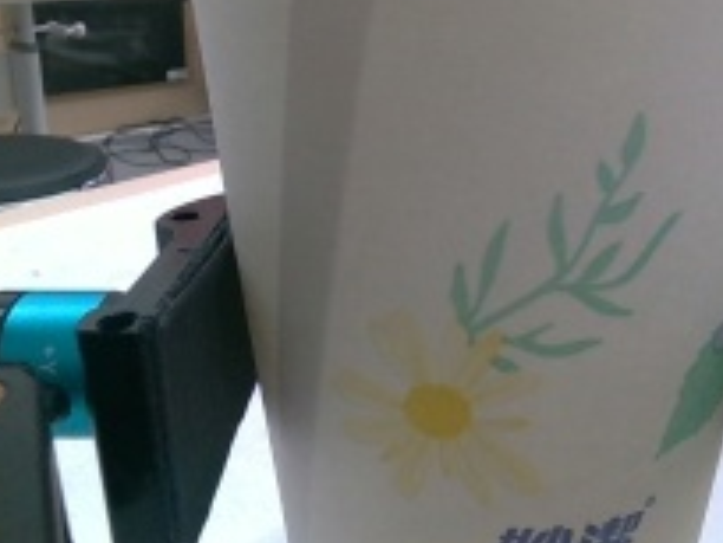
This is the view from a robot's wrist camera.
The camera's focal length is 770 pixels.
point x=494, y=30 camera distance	0.059 m
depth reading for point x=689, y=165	0.065 m
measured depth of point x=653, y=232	0.066 m
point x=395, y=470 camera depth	0.077 m
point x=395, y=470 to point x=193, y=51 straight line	2.964 m
